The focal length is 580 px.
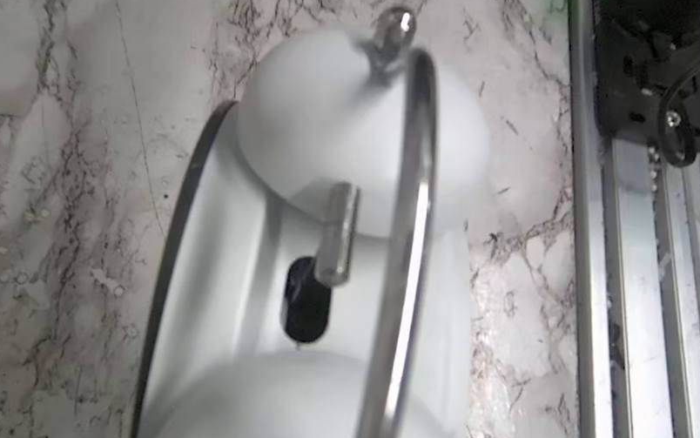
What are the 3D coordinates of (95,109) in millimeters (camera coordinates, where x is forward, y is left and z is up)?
(298, 138, 56)

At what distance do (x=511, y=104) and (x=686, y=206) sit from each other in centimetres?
11.1

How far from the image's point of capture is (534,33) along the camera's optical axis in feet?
1.27

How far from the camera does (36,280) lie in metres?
0.26

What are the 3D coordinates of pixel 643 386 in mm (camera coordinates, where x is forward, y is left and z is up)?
(315, -141, -74)

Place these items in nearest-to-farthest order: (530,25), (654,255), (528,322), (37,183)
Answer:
(37,183)
(528,322)
(654,255)
(530,25)

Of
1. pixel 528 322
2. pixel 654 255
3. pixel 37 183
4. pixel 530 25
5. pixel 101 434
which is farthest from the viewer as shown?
pixel 530 25

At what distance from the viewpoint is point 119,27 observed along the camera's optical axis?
0.32 m

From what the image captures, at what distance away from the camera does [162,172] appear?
0.29 m

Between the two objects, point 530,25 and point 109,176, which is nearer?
point 109,176

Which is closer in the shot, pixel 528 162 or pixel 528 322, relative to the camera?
pixel 528 322

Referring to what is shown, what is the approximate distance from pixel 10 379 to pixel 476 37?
31.4 cm

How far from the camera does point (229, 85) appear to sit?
322 millimetres

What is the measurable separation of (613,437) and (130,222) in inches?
9.86

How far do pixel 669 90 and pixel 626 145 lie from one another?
4.2 cm

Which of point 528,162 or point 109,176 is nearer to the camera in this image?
point 109,176

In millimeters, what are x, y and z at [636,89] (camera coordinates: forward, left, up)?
(372, -170, 76)

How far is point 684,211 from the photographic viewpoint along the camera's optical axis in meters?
0.36

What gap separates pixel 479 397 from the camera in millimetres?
293

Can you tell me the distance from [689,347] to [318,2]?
0.27 meters

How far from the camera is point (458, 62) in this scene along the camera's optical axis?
0.36 m

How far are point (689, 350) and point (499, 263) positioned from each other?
10.3 cm

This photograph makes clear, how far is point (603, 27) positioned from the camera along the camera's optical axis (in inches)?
15.22
